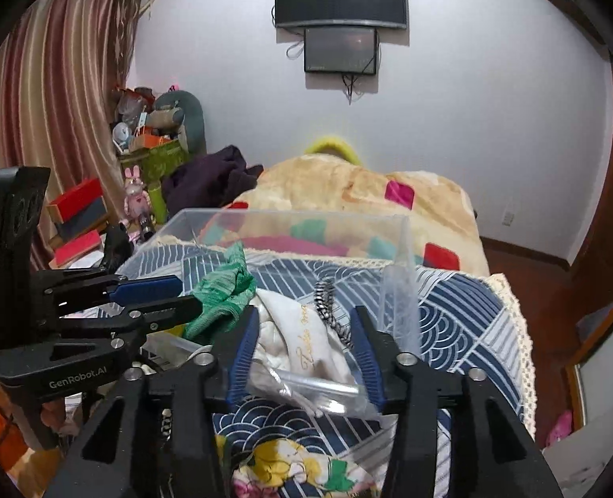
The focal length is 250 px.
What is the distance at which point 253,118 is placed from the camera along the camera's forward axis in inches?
56.18

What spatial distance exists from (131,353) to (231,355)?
0.058 meters

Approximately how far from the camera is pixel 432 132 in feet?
3.875

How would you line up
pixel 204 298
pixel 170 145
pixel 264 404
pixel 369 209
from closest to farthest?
pixel 264 404, pixel 204 298, pixel 369 209, pixel 170 145

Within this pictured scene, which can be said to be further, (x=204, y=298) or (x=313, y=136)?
(x=313, y=136)

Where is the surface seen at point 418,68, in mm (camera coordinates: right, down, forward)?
(626, -1002, 982)

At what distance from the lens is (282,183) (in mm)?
719

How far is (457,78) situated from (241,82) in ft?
4.337

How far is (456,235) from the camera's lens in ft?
1.829

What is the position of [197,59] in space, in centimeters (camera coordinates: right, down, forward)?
(-75.9, -134.2, 121.5)

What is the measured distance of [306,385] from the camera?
0.343ft

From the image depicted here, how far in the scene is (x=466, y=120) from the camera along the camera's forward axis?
1059mm

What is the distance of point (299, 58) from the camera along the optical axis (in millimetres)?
1129

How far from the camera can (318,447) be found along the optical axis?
0.424 ft

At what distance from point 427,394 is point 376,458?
4.62 inches

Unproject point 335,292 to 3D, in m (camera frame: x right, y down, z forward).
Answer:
(0.030, 0.045, 0.248)

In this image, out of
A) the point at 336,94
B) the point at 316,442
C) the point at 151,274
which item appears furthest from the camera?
the point at 336,94

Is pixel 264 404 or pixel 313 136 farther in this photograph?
pixel 313 136

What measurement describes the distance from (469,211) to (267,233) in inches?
25.74

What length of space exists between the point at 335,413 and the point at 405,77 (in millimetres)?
1495

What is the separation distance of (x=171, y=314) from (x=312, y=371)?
0.093 meters

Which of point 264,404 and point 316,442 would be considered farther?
point 264,404

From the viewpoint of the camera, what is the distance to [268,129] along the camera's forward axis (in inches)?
57.24
